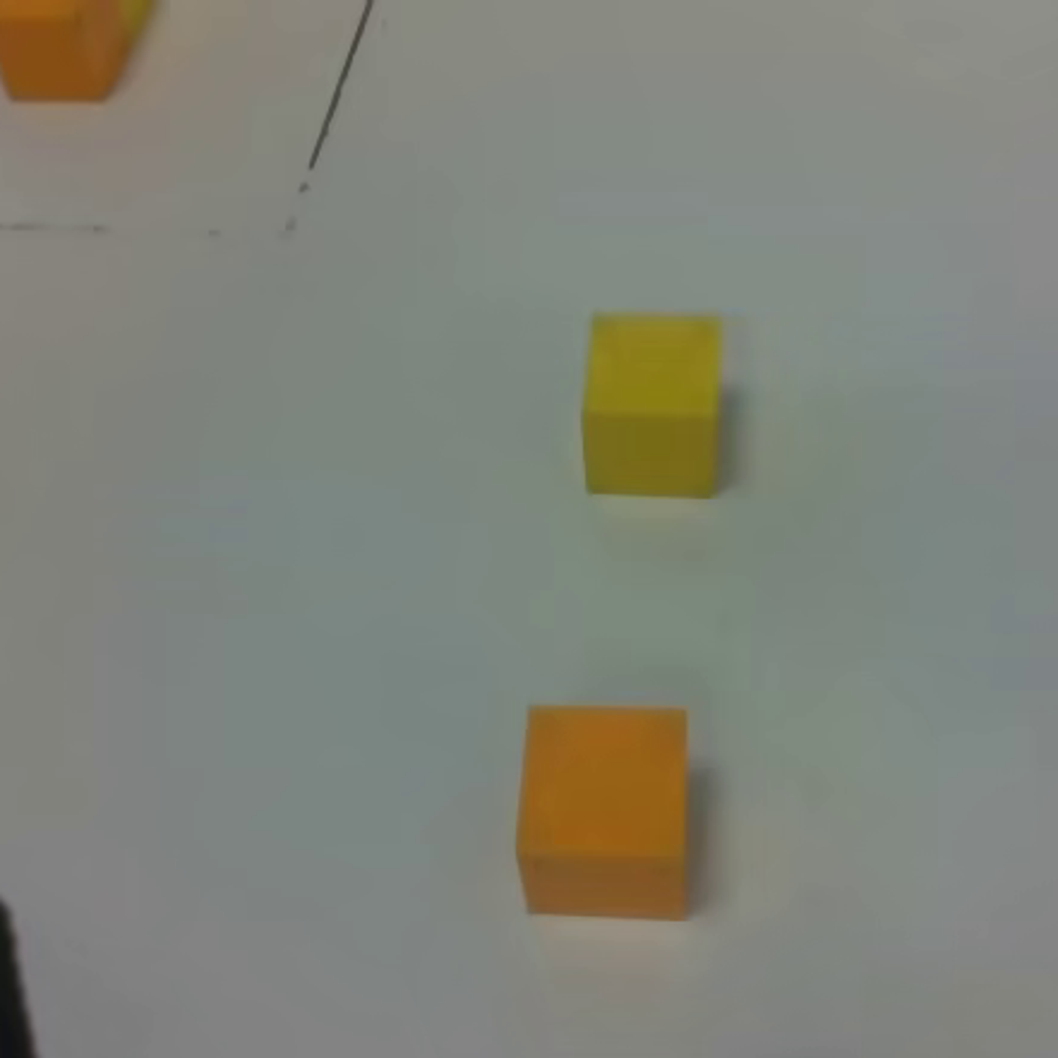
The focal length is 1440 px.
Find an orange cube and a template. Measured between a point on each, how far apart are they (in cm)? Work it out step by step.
Orange cube: pixel (605, 809), depth ≈ 35.0 cm
Template: pixel (51, 46), depth ≈ 56.8 cm
Difference in the image plane ≈ 33.5 cm
Depth difference = 56.8 − 35.0 = 21.8 cm
Total distance = √(difference in the image plane² + depth difference²) = √(33.5² + 21.8²) = 40.0 cm
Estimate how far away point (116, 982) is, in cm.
36.8
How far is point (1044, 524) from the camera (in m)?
0.43
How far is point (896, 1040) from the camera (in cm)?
34.6
